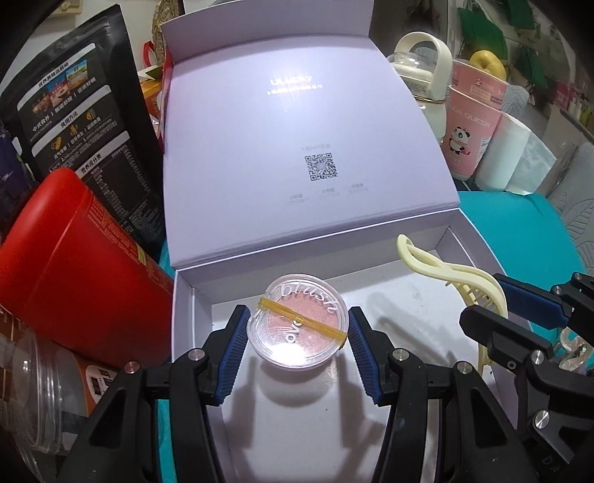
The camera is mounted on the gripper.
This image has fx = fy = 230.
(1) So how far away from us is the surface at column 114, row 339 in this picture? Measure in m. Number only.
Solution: 0.10
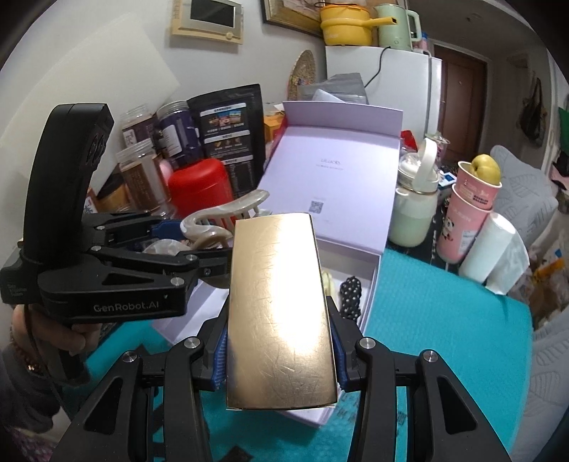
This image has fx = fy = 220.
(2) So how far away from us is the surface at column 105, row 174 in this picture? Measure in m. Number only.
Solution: 0.27
